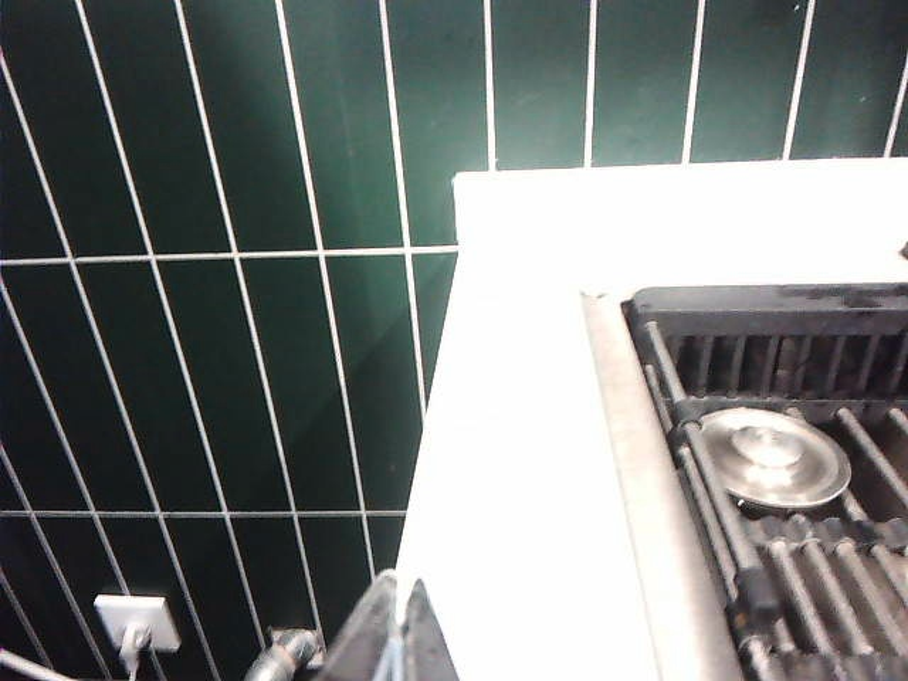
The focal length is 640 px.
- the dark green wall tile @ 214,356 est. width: 7.0 cm
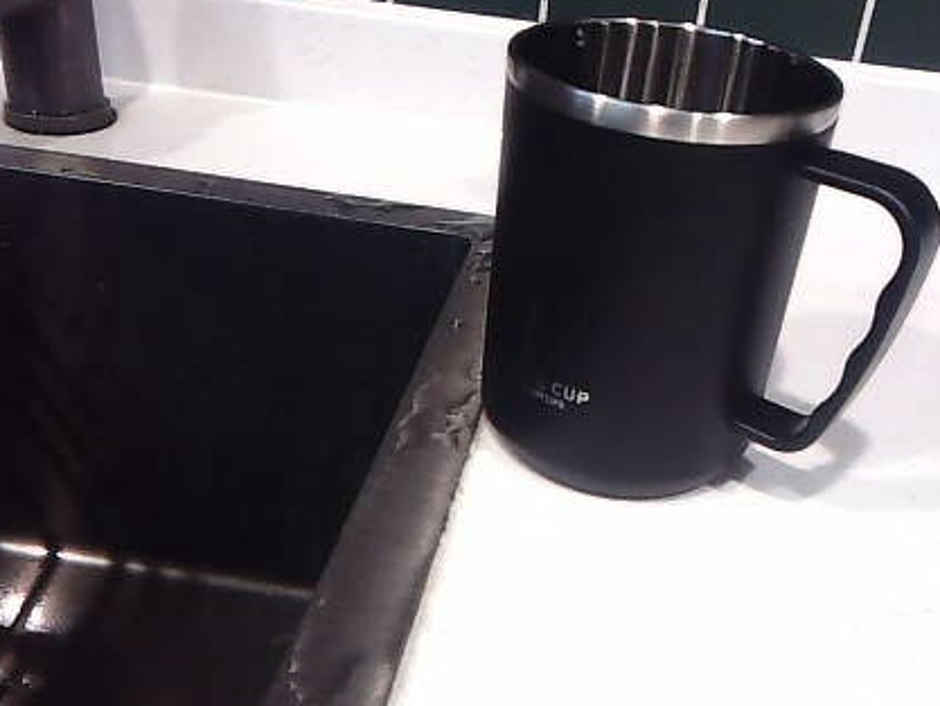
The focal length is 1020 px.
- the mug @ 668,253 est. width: 10.6 cm
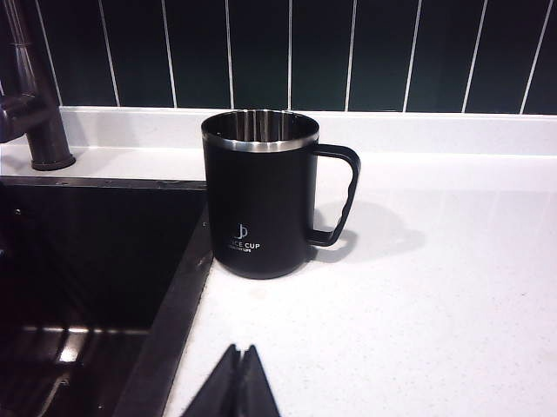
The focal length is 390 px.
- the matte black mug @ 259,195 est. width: 10.6 cm
